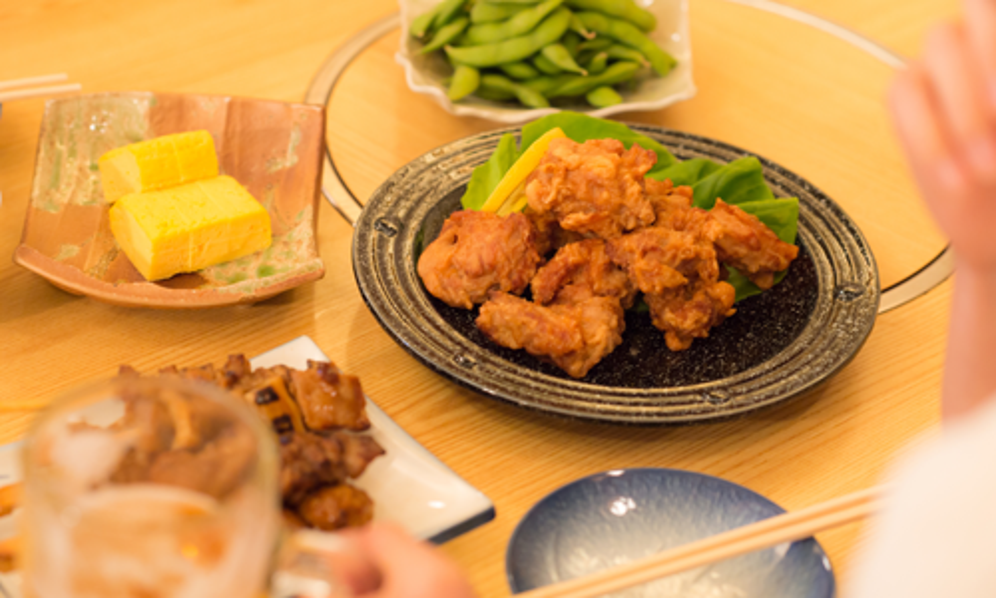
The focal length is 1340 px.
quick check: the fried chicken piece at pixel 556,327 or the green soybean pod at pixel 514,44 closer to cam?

The nearer one is the fried chicken piece.

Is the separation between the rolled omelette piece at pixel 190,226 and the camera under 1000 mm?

yes

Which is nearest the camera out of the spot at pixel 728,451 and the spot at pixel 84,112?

Closer: the spot at pixel 728,451

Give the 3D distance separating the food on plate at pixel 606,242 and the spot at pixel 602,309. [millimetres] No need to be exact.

They're about 37 mm apart.

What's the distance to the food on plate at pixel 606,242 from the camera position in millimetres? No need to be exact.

574 mm from the camera.

